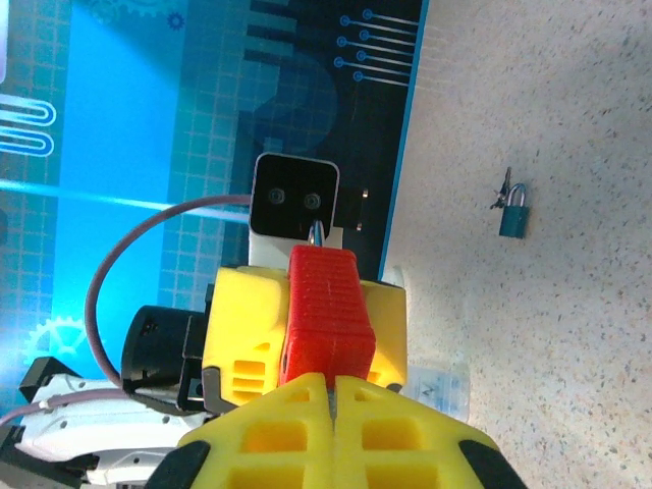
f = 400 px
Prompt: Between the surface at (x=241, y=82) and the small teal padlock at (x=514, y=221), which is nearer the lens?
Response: Out of the small teal padlock at (x=514, y=221) and the surface at (x=241, y=82), closest to the camera is the small teal padlock at (x=514, y=221).

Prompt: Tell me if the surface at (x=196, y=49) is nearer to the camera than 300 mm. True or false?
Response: False.

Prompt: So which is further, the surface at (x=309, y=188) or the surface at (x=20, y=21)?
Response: Of the two, the surface at (x=309, y=188) and the surface at (x=20, y=21), the farther is the surface at (x=20, y=21).

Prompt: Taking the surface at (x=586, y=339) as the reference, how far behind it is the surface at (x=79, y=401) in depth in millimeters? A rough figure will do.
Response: From the viewpoint, the surface at (x=79, y=401) is farther than the surface at (x=586, y=339) by approximately 110 mm.

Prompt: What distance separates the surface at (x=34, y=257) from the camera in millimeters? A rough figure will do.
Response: Relative to the camera, the surface at (x=34, y=257) sits at a depth of 720 mm.

